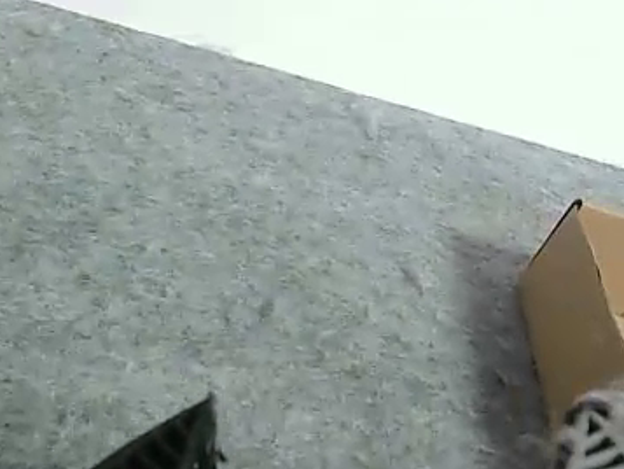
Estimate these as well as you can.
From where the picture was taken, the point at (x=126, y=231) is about 30 cm away.
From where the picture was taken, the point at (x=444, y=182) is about 42 cm away.
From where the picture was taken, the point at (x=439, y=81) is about 47 cm away.
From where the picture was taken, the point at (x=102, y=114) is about 36 cm away.
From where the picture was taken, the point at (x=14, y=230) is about 28 cm away.
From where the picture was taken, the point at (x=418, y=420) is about 28 cm away.
